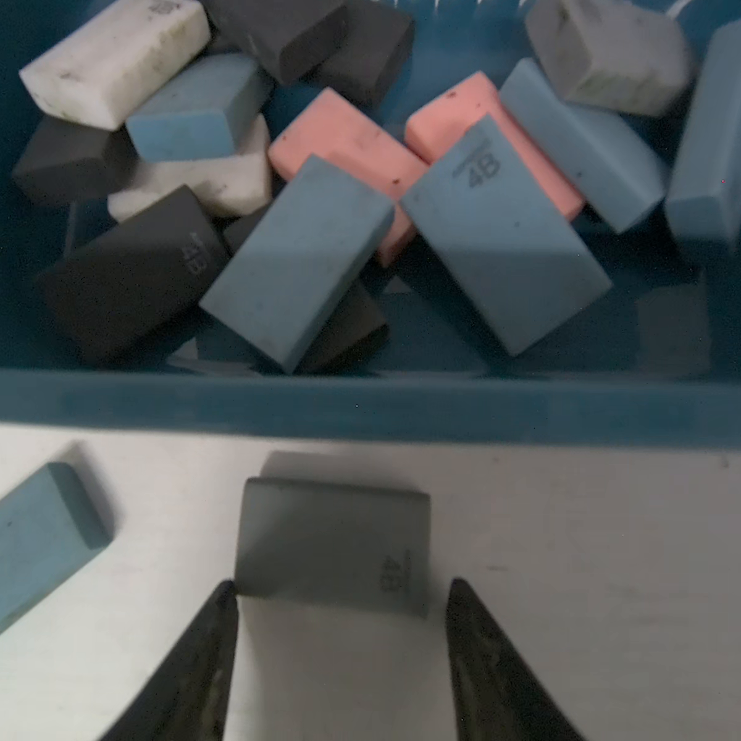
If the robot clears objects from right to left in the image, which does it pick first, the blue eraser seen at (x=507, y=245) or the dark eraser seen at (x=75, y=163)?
the blue eraser
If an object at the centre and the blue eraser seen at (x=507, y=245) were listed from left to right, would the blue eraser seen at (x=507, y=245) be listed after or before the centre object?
after
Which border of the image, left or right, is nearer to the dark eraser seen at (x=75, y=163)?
left
